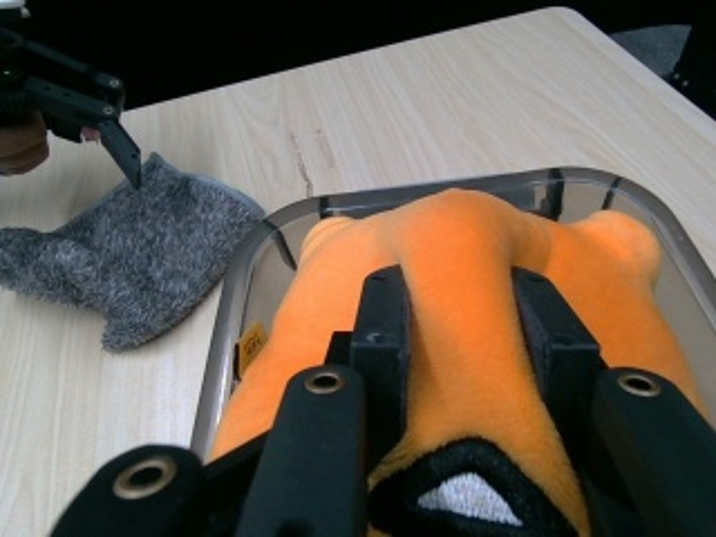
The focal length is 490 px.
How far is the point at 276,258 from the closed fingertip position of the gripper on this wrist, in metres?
0.095

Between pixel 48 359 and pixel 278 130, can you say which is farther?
pixel 278 130

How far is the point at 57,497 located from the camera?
0.275 metres

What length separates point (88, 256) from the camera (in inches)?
12.70

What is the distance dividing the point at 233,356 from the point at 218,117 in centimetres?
38.0

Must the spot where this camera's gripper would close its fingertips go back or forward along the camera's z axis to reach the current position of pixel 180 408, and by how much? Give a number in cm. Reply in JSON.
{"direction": "forward", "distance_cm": 18.5}

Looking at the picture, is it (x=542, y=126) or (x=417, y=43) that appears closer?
(x=542, y=126)

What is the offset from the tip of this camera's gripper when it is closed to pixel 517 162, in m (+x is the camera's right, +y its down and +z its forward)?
(0.110, -0.092, 0.271)

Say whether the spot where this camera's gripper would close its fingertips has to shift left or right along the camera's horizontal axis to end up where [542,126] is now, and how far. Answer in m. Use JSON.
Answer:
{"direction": "right", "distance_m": 0.139}

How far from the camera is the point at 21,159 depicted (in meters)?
0.354

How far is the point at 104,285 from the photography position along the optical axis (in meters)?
0.315

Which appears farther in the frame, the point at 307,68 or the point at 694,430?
the point at 307,68

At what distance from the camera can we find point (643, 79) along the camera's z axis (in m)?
0.426

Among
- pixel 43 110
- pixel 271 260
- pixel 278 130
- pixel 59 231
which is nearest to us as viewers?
pixel 271 260

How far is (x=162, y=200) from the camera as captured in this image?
0.374 meters

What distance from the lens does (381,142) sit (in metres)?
0.423

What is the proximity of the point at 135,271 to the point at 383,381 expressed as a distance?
312 mm

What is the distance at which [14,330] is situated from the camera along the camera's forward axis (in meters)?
0.354

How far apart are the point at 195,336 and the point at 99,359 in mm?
62

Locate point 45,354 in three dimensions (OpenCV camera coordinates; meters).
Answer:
(-0.202, 0.056, 0.337)

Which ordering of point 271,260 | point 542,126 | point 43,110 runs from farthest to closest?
point 542,126 → point 43,110 → point 271,260

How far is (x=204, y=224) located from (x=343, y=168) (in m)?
0.122

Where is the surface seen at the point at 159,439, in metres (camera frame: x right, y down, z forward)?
(-0.111, 0.097, 0.286)

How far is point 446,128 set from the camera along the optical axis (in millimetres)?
422

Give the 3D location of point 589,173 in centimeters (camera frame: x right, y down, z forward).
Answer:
(9.3, -3.8, 18.8)

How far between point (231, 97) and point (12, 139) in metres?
0.210

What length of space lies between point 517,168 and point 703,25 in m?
1.312
